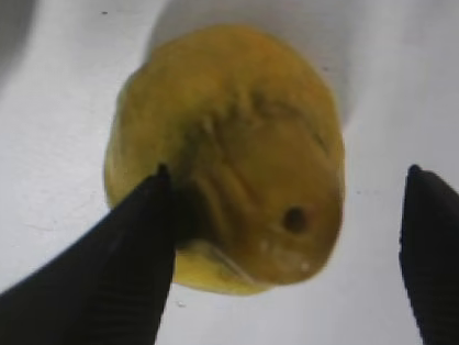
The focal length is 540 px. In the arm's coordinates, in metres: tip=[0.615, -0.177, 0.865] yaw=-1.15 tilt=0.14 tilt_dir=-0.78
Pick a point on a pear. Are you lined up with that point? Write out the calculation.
Pear: pixel (228, 160)
Where the gripper would land: (289, 208)
Error right in the picture ≈ -0.013 m
Error up in the picture ≈ 0.013 m
Picture right, in the arm's axes = (cos(yaw), sin(yaw)) = (cos(-1.15), sin(-1.15)) = (0.408, -0.913)
Picture up, in the arm's axes = (-sin(yaw), cos(yaw)) = (0.913, 0.408)
Move = error right × picture right + error up × picture up = -0.013 × (0.408, -0.913) + 0.013 × (0.913, 0.408) = (0.007, 0.017) m
New position = tip + move = (0.615, -0.177) + (0.007, 0.017) = (0.622, -0.160) m
Length of the move = √(0.007² + 0.017²) = 0.018 m
Lined up (within 0.02 m)? 0.018 < 0.02, so yes
